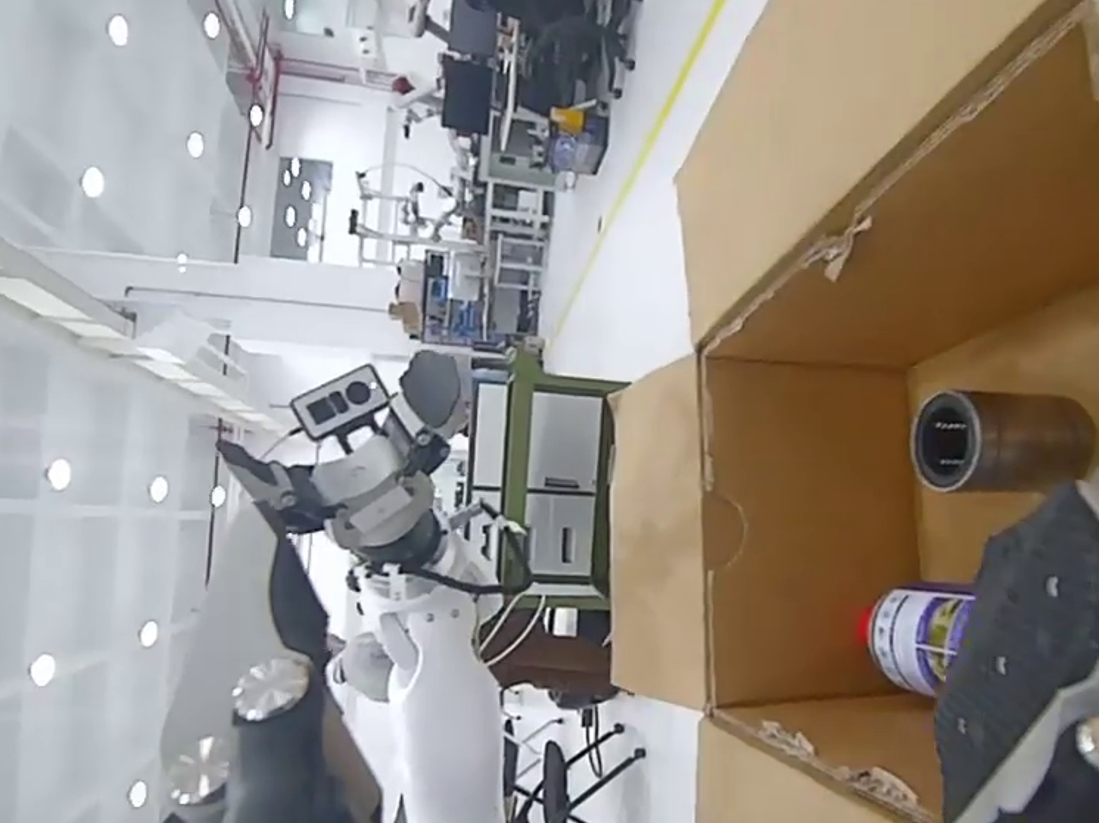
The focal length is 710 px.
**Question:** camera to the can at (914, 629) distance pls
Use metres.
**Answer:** 0.379

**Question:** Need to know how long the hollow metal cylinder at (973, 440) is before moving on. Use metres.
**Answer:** 0.087

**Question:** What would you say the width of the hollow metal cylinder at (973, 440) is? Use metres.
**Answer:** 0.047

